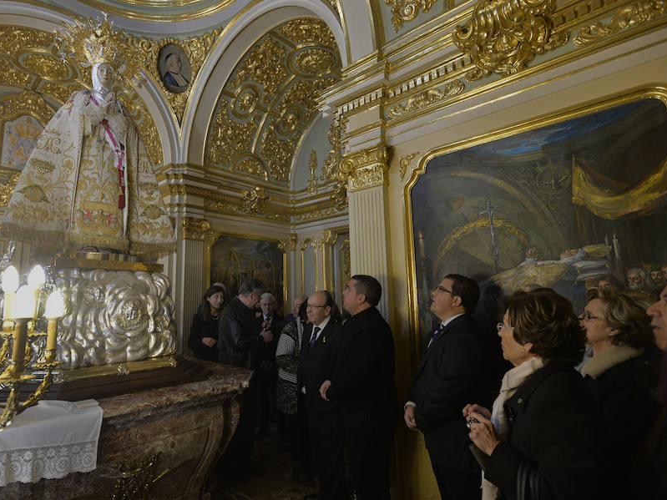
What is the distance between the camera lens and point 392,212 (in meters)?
3.82

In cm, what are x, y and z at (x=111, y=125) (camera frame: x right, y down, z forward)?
(-175, -98, 294)

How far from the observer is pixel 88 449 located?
1881 millimetres

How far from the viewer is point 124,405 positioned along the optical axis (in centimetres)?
208

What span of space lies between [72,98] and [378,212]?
9.10 feet

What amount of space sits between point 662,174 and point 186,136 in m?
6.80

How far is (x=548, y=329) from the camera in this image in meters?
1.46

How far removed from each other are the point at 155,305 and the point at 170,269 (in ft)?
14.1

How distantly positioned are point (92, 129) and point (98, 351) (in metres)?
1.67

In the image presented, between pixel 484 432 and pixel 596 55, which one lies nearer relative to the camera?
pixel 484 432

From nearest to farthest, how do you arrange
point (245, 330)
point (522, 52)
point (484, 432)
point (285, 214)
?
point (484, 432) < point (522, 52) < point (245, 330) < point (285, 214)

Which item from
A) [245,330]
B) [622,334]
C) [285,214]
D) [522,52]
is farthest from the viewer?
[285,214]

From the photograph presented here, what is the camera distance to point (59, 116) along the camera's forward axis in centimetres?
280

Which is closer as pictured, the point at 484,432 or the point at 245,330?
the point at 484,432

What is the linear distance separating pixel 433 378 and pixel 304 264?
6.15 m

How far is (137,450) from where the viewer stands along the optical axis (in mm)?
2162

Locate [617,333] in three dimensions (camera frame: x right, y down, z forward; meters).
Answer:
(1.37, 0.40, 1.90)

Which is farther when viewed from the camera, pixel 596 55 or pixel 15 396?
pixel 596 55

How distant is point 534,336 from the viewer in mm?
1479

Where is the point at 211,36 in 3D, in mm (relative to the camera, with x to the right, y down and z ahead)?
(-2173, -3795, 6687)

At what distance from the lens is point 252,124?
780cm

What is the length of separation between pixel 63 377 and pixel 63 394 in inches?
4.2

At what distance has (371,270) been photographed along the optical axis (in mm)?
3807
